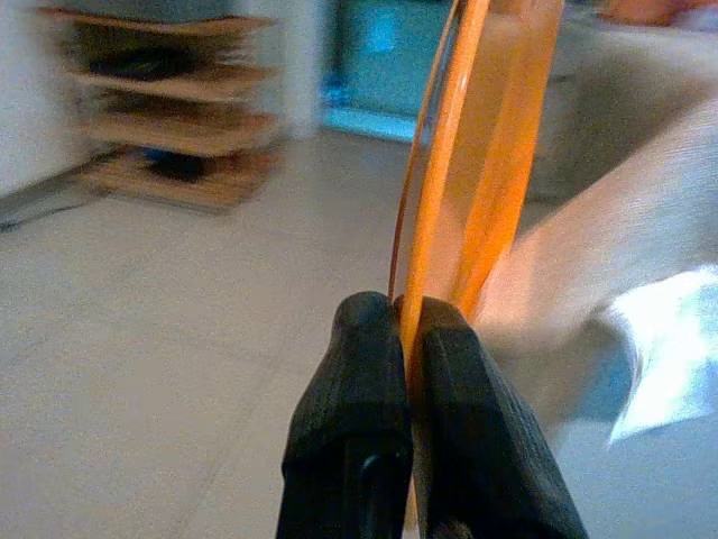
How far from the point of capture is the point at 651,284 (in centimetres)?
24.1

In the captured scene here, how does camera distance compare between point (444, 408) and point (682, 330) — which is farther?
point (682, 330)

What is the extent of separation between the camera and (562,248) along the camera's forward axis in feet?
0.73

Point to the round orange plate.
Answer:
(471, 168)

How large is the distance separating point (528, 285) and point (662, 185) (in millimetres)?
76

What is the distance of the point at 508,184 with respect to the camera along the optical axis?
0.740 feet

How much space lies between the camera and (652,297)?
243 mm

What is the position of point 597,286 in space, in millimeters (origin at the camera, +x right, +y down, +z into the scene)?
(118, 10, 230)

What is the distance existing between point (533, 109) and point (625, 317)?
0.395 ft

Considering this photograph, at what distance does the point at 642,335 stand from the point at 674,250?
0.05m

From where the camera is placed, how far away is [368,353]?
0.07 metres

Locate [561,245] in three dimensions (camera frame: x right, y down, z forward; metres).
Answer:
(0.096, -0.011, 0.222)

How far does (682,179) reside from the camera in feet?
0.69

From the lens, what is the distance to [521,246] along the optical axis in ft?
0.75

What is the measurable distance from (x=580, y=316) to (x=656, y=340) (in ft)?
0.18

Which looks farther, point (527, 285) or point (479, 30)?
point (527, 285)

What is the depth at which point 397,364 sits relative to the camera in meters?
0.07
